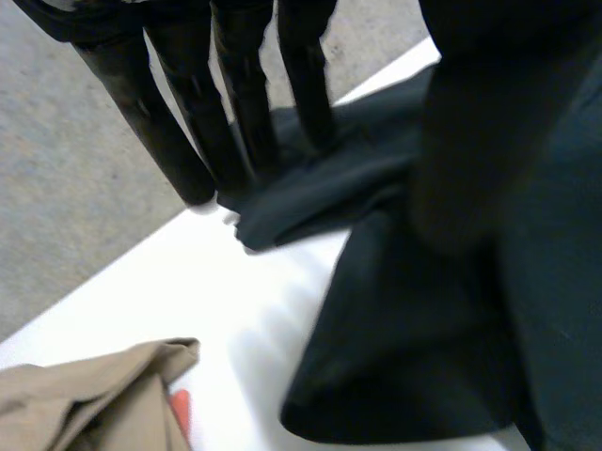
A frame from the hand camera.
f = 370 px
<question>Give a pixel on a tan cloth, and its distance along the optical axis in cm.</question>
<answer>[94, 398], 20.2 cm</answer>
